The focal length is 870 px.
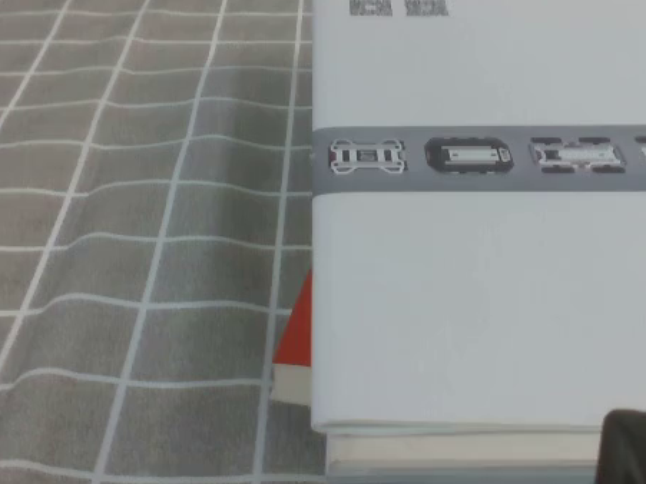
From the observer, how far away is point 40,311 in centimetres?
33.5

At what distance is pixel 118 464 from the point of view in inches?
10.74

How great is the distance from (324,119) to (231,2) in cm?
26.1

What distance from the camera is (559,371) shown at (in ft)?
0.74

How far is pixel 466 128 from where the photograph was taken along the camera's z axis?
32.3 cm

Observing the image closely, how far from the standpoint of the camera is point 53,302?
33.5cm

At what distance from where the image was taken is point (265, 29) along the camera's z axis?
0.53m

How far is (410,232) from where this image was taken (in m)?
0.27

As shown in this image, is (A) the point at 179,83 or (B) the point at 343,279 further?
(A) the point at 179,83

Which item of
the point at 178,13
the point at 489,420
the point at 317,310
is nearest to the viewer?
the point at 489,420

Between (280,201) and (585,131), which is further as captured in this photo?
(280,201)

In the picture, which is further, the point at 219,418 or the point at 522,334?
the point at 219,418

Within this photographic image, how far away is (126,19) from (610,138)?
0.33 metres

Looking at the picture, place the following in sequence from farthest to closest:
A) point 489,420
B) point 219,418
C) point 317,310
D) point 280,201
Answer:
1. point 280,201
2. point 219,418
3. point 317,310
4. point 489,420

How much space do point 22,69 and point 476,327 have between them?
352 mm

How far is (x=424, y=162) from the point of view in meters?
0.30

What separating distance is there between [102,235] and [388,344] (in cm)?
17.6

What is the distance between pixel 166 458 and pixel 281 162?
0.18m

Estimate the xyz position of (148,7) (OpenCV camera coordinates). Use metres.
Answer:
(-0.109, -0.146, 0.557)

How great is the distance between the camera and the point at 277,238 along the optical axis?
366 mm

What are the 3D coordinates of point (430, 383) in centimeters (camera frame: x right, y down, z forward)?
(2.8, 3.7, 22.4)

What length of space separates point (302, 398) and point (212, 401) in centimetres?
4.0

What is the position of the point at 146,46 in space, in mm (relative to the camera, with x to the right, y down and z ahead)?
(-102, -113, 513)
